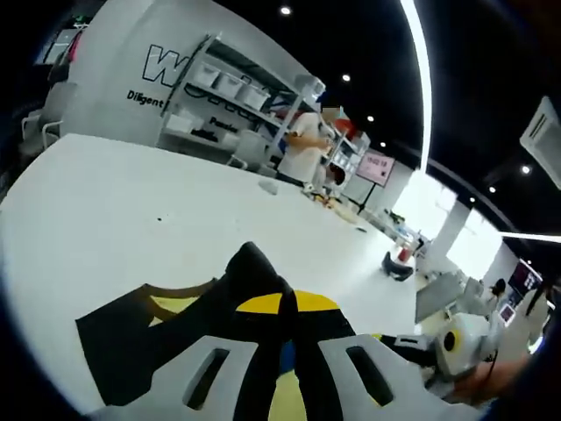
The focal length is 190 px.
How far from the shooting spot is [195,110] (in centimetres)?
202.9

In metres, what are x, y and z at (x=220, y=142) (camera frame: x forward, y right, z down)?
(2.100, -0.795, -0.836)

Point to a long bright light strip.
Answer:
(424,74)

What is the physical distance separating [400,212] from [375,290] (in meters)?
5.252

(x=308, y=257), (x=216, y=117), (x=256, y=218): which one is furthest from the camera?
(x=216, y=117)

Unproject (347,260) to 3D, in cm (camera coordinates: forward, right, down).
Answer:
(64.0, 23.1, 18.3)

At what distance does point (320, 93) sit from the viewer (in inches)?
99.11

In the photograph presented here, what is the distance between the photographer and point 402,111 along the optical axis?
289.2cm

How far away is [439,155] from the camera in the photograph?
11.222 ft

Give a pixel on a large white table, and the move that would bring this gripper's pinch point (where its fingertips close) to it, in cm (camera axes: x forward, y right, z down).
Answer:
[131, 210], offset (17.1, -32.1, -4.9)

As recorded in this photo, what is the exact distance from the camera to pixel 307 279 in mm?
418

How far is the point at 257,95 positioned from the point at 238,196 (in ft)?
5.680

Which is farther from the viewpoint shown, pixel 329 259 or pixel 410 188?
pixel 410 188

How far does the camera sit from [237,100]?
1.842 m

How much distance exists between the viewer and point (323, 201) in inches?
57.80

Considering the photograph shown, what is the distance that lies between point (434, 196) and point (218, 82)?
5.888 metres

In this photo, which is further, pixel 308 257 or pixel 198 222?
pixel 308 257

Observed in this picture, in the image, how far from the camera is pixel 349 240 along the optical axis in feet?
2.868

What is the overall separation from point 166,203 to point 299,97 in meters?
2.482
